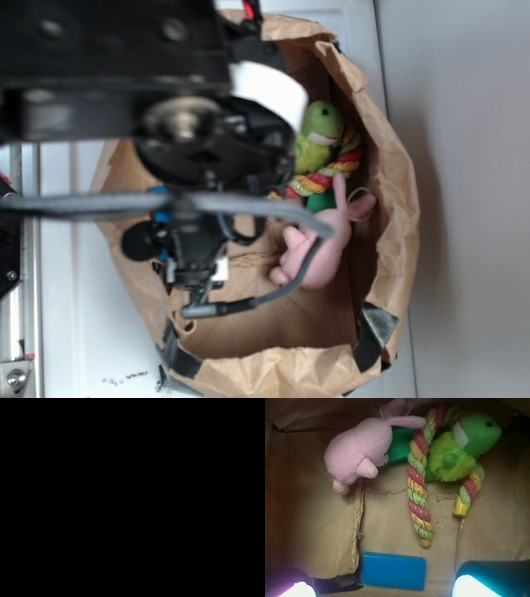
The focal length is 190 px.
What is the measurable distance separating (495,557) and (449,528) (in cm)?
5.5

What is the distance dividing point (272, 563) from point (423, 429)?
205 mm

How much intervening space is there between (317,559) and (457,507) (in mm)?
154

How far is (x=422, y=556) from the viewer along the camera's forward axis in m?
0.196

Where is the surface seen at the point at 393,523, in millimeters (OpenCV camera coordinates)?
(-4, 27, 200)

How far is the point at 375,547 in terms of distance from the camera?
0.196 m

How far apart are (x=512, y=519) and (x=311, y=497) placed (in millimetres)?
212

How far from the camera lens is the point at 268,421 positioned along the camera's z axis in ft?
0.549

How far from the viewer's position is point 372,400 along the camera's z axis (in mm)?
180

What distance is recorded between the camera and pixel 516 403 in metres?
0.149

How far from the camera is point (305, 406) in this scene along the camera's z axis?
0.171 meters

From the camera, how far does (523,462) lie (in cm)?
19.8

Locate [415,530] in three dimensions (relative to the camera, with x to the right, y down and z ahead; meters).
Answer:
(0.018, 0.032, 0.184)

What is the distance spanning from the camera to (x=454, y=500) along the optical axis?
20.5 cm

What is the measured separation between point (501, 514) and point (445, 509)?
0.057 metres

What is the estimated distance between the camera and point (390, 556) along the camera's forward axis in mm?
188

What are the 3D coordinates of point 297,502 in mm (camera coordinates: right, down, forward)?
(-110, 5, 198)

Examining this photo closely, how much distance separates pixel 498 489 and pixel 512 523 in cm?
3.7
